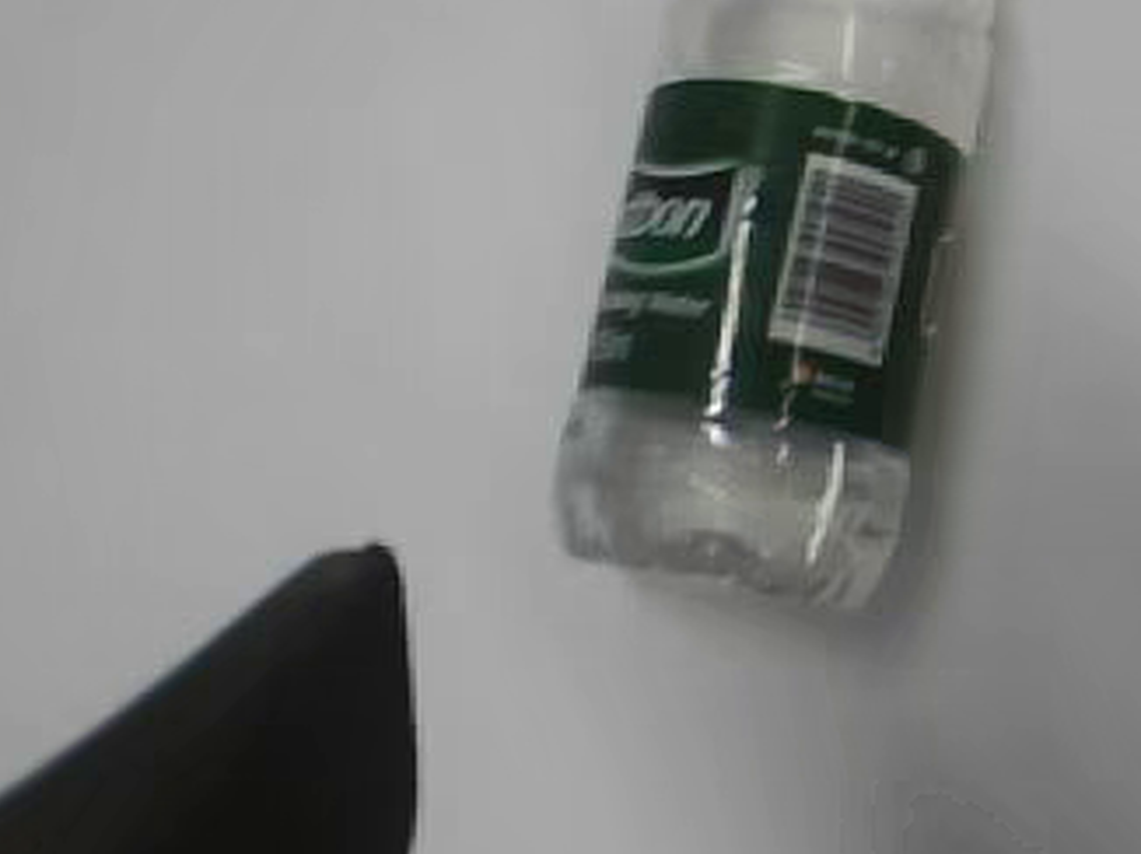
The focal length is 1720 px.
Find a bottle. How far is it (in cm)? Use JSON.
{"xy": [736, 435], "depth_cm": 26.8}
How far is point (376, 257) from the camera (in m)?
0.33
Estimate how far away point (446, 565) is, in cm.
31.8
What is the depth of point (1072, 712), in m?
0.31
